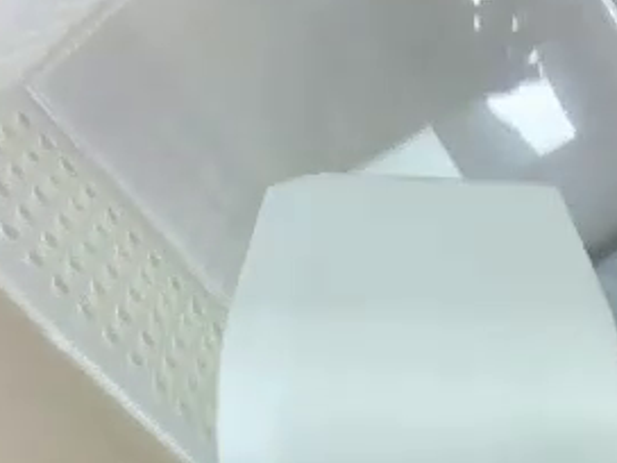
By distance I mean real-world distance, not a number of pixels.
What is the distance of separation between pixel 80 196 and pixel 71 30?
2.38 inches

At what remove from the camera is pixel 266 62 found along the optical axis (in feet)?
0.939

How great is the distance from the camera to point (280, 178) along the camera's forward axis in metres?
0.303

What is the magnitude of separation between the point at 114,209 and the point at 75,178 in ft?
0.062

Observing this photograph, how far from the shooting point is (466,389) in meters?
0.092

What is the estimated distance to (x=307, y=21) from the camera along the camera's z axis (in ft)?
0.910

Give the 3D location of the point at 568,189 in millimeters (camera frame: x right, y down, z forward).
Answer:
(91, -16, 283)

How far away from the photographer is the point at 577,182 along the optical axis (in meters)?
0.281

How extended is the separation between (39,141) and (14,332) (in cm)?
11.0

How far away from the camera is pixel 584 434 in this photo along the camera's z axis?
9.4 cm

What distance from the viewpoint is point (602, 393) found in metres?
0.095

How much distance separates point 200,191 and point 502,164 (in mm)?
112

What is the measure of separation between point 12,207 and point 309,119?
0.107 m

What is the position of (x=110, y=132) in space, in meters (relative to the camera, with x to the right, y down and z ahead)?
(-0.075, -0.038, 0.308)

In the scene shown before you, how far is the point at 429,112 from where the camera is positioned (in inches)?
11.09

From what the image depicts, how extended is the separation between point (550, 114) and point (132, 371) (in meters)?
0.166

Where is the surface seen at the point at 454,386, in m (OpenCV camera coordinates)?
(0.017, 0.018, 0.092)

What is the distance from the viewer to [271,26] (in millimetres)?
280
